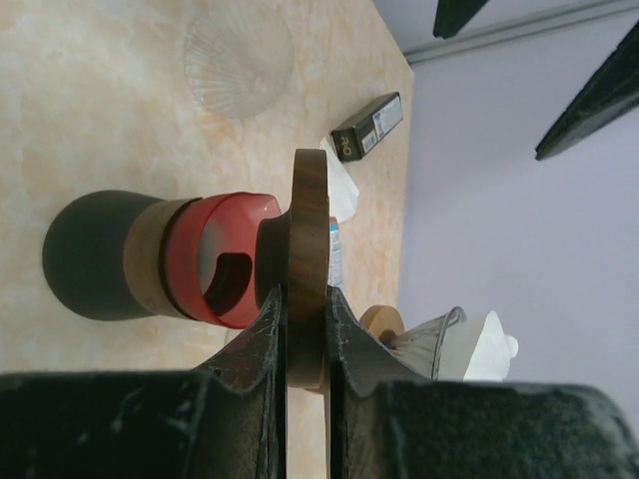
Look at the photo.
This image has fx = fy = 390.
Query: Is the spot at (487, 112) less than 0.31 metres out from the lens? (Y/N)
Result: N
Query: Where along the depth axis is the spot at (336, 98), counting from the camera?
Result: 55.2 centimetres
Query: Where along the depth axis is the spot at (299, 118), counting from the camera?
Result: 47.3 centimetres
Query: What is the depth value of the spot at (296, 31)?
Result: 46.7 centimetres
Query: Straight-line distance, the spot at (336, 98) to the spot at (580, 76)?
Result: 44.9 centimetres
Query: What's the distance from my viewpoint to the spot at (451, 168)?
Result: 75.9 centimetres
